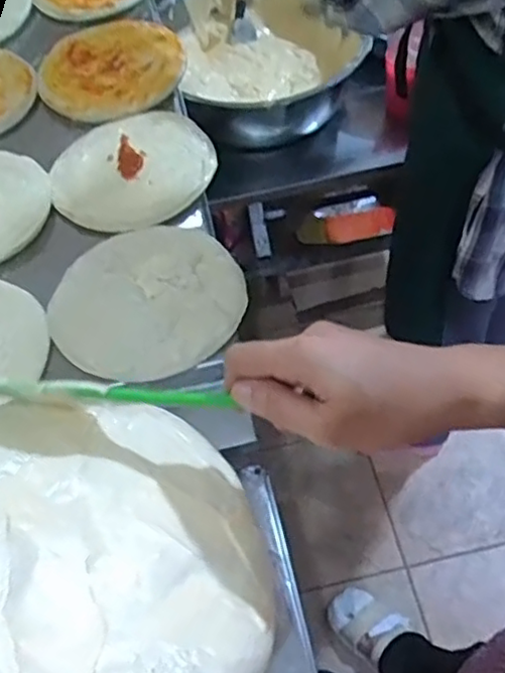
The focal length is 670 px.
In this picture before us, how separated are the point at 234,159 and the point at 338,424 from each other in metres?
0.937

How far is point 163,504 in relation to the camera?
0.383 meters

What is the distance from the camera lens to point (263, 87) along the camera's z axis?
121.0cm

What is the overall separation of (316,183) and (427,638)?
2.660 ft

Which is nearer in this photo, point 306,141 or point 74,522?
point 74,522

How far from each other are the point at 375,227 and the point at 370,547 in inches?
34.74

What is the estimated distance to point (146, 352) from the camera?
65.5cm

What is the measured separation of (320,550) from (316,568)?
3.6 centimetres

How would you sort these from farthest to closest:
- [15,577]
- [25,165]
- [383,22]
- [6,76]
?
[6,76]
[25,165]
[383,22]
[15,577]

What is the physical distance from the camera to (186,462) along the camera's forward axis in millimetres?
416

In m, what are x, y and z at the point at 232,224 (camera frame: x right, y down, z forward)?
(-0.054, -0.302, 1.806)

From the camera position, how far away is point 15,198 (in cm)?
80.6

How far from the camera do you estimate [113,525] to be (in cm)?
36.2

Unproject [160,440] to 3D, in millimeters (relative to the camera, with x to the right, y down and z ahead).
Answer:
(-57, 65, 423)

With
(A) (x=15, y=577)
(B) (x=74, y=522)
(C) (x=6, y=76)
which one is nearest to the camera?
(A) (x=15, y=577)

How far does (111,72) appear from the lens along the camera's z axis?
937mm

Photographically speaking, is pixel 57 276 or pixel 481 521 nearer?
pixel 57 276

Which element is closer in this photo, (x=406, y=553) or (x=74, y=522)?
(x=74, y=522)

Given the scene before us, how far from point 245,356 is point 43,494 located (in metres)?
0.129

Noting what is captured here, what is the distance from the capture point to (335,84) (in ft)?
3.646

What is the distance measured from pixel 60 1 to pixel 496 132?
0.712 m

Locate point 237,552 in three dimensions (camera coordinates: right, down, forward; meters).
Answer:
(-0.009, 0.124, 0.387)

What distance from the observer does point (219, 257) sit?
72.2cm
